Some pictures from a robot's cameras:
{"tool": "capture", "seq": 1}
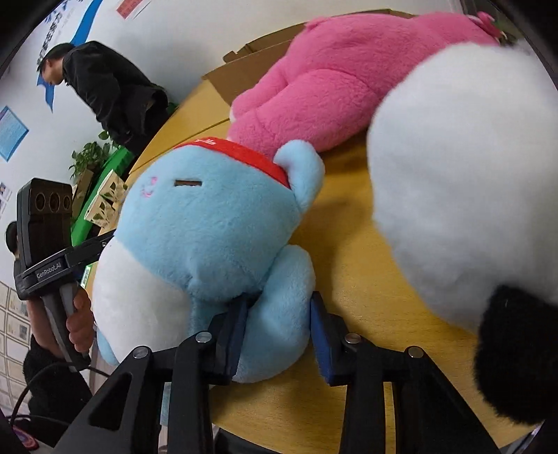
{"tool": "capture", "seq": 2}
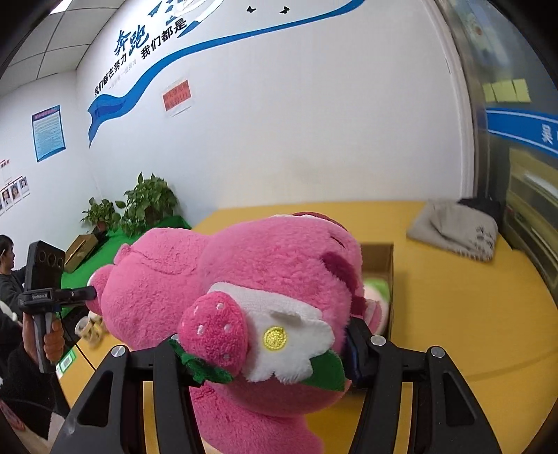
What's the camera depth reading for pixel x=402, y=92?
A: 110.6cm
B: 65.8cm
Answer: B
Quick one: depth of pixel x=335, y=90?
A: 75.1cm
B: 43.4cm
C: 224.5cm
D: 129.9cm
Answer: A
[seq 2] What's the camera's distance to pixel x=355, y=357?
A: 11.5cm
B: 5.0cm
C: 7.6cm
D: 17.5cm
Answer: C
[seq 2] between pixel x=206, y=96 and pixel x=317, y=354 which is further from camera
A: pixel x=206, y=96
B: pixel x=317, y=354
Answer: A
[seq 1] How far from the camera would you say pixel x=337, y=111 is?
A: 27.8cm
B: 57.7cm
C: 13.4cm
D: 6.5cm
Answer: C
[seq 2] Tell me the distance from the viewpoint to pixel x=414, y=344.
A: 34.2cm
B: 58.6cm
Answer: A
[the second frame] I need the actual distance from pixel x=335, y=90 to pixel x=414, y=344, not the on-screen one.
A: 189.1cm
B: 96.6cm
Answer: B
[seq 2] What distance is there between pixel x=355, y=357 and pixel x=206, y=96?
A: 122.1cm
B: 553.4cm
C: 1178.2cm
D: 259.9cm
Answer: A
